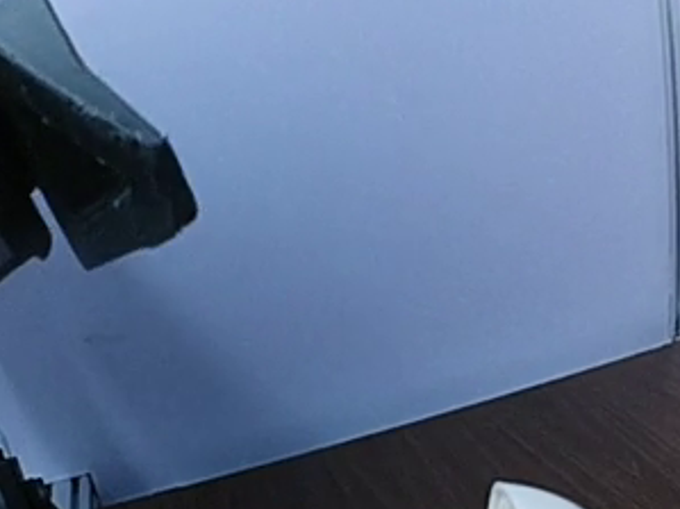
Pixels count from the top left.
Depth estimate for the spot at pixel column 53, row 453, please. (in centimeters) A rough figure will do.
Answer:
71 cm, roughly.
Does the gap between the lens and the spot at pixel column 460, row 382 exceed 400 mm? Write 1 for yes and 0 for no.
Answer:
1
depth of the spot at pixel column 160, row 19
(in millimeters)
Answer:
Maybe 653 mm.
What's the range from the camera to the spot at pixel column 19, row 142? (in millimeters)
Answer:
The camera is 173 mm from the spot at pixel column 19, row 142.
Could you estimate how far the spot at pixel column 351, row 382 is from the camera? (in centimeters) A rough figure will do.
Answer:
It's about 79 cm away.
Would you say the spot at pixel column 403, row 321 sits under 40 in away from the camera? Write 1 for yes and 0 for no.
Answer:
1
